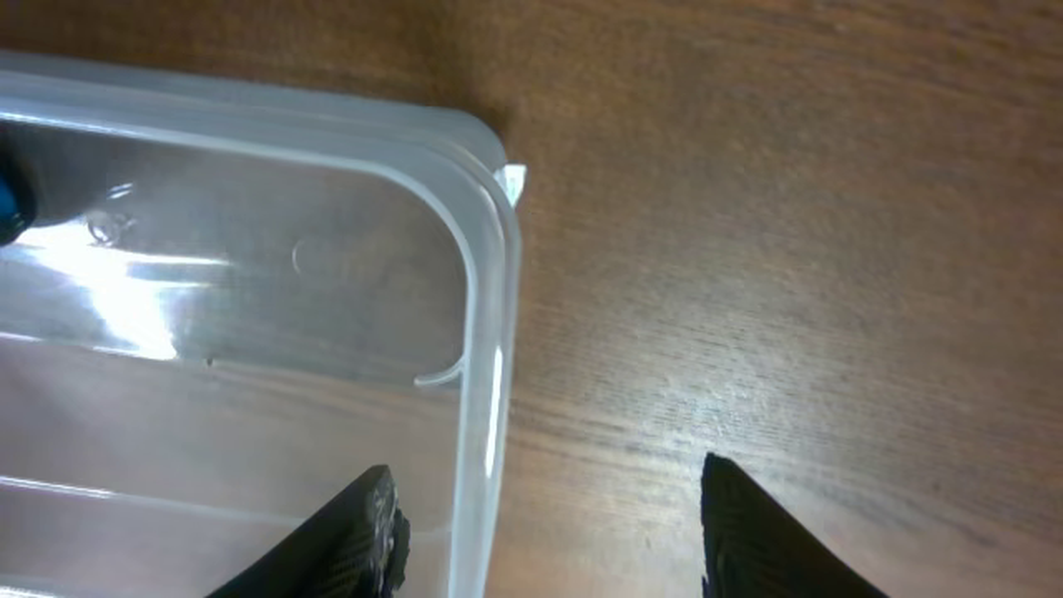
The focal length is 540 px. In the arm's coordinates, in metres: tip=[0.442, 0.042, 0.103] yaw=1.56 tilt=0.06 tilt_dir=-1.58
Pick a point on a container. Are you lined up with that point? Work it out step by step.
Container: at (259, 268)
Going straight down, the gripper lands at: (546, 265)
Offset right in the image ≈ -0.111 m
Offset up in the image ≈ -0.004 m
Image right, in the arm's axes = (cos(yaw), sin(yaw)) = (cos(1.56), sin(1.56)) = (0.011, 1.000)
Image up, in the arm's axes = (-sin(yaw), cos(yaw)) = (-1.000, 0.011)
Move = offset right × image right + offset up × image up = -0.111 × (0.011, 1.000) + (-0.004) × (-1.000, 0.011) = (0.003, -0.111) m
Target = tip + move = (0.442, 0.042) + (0.003, -0.111) = (0.445, -0.069) m
Length of the move = √(0.003² + (-0.111)²) = 0.111 m
Lined up (within 0.02 m)? 0.111 ≥ 0.02, so no
